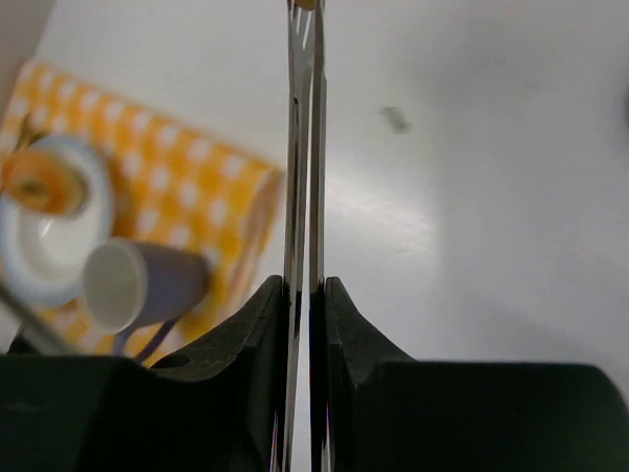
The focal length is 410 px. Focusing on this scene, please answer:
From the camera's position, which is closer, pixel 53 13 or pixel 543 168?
pixel 543 168

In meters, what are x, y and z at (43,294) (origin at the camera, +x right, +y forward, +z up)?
(-0.326, 0.496, -0.070)

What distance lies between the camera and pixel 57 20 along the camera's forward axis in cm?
58.2

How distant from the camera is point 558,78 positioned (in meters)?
0.33

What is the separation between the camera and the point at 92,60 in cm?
54.7

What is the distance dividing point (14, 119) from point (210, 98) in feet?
1.08

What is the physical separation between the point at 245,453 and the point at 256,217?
346 mm

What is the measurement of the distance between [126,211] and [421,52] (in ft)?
1.21

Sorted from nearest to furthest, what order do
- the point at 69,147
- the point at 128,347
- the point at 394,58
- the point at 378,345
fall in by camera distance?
1. the point at 378,345
2. the point at 394,58
3. the point at 128,347
4. the point at 69,147

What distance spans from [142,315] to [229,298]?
93 mm

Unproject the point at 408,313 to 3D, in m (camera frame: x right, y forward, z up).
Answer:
(0.082, 0.361, -0.068)

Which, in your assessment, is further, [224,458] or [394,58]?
[394,58]

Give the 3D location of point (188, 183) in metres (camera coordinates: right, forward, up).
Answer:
(-0.137, 0.447, 0.057)

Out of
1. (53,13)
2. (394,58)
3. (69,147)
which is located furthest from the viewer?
(53,13)

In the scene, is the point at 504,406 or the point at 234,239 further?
the point at 234,239

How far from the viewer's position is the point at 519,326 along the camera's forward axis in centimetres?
32.5

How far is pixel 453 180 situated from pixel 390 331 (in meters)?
0.14

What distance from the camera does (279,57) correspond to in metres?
0.43

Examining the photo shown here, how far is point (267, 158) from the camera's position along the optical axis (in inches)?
16.80

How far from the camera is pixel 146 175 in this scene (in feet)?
1.57

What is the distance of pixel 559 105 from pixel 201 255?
1.183 ft

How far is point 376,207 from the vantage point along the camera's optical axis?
0.38m

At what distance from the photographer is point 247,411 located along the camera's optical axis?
71 mm
